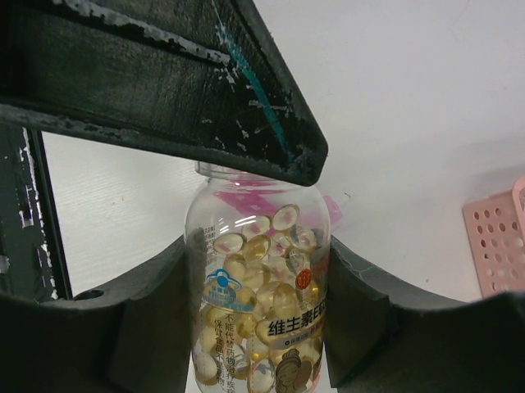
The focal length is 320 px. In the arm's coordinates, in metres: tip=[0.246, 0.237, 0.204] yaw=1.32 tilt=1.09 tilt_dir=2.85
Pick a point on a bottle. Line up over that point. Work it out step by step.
Bottle: pixel (257, 231)
Where the gripper would land: (258, 233)
Offset right in the image ~ -0.004 m
Offset up in the image ~ -0.004 m
Image right, in the arm's axes = (cos(yaw), sin(yaw)) = (cos(1.32), sin(1.32)) = (0.248, 0.969)
Image up, in the arm's axes = (-sin(yaw), cos(yaw)) = (-0.969, 0.248)
Move = offset right * image right + offset up * image up = -0.004 * (0.248, 0.969) + (-0.004) * (-0.969, 0.248) = (0.003, -0.005) m
Goal = tip + move = (0.246, 0.237) + (0.003, -0.005) = (0.249, 0.232) m
Length of the move = sqrt(0.003**2 + (-0.005)**2) = 0.006 m
Already lined up (within 0.02 m)? 0.006 < 0.02, so yes
